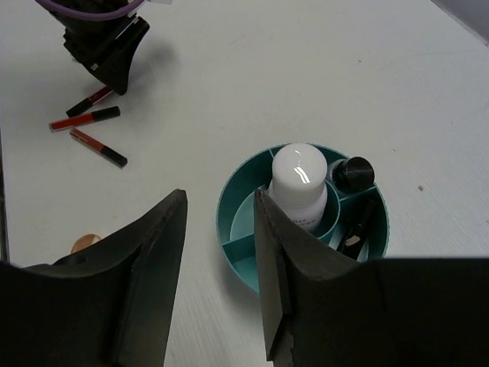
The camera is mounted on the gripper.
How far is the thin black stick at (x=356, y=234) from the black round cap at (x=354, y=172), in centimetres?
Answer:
They're about 5.9 cm apart.
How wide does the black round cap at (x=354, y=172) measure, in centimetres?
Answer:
Maybe 3.4 cm.
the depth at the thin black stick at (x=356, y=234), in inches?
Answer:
Roughly 12.1 in from the viewpoint.
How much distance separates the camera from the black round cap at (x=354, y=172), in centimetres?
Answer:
About 29.1 cm from the camera.
